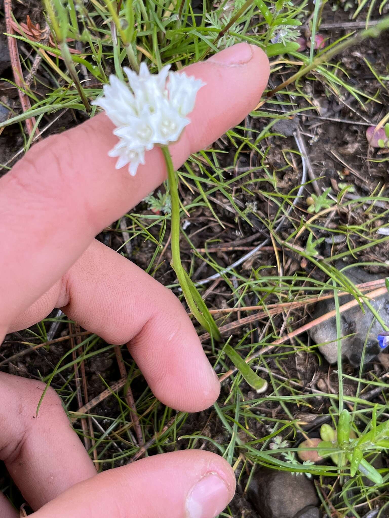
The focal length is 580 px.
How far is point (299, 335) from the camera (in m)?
0.190
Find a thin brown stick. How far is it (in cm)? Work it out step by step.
Position in the image: (86, 395)
Edge pixels: (76, 324), (97, 470)
Size in pixels = sqrt((97 - 76)^2 + (470 - 324)^2) = 148 px
True size: about 4.7 cm
Depth = focal length * true size / size in pixels = 580 * 4.7 / 148 = 18.4 cm
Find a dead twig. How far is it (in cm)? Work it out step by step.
Position in the image: (129, 397)
Edge pixels: (115, 345), (141, 446)
Size in pixels = sqrt((141 - 115)^2 + (446 - 345)^2) = 104 px
True size: about 3.3 cm
Depth = focal length * true size / size in pixels = 580 * 3.3 / 104 = 18.4 cm
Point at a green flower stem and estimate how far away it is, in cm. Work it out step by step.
Position in the image: (192, 288)
Edge pixels: (160, 147), (258, 392)
Size in pixels = sqrt((258 - 160)^2 + (392 - 147)^2) = 264 px
True size: about 7.6 cm
Depth = focal length * true size / size in pixels = 580 * 7.6 / 264 = 16.7 cm
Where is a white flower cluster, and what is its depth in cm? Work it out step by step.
Position in the image: (147, 111)
Edge pixels: (109, 155), (181, 73)
Size in pixels = sqrt((181 - 109)^2 + (155 - 73)^2) = 109 px
True size: about 2.3 cm
Depth = focal length * true size / size in pixels = 580 * 2.3 / 109 = 12.2 cm
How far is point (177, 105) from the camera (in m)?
0.124
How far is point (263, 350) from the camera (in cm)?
18.5
